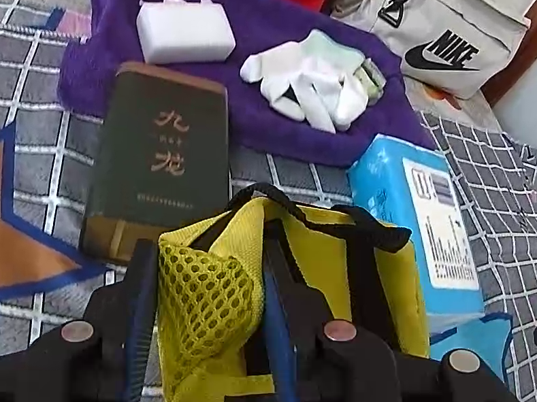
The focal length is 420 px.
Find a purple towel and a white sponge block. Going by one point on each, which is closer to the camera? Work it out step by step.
Purple towel: pixel (264, 22), depth ≈ 45.8 cm
White sponge block: pixel (177, 30), depth ≈ 35.0 cm
Depths: 35.0 < 45.8
Answer: white sponge block
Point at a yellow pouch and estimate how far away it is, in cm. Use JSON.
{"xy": [218, 383], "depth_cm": 9.8}
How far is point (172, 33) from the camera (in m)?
0.347
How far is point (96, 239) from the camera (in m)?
0.225
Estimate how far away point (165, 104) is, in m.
0.261
